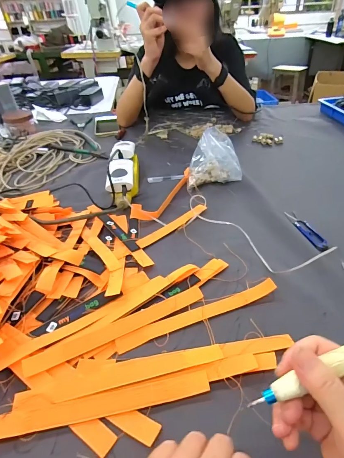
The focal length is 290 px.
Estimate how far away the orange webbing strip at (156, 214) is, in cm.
61.8
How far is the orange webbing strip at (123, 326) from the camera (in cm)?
36.0
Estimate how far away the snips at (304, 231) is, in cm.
51.5
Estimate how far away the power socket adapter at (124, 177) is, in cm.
64.5
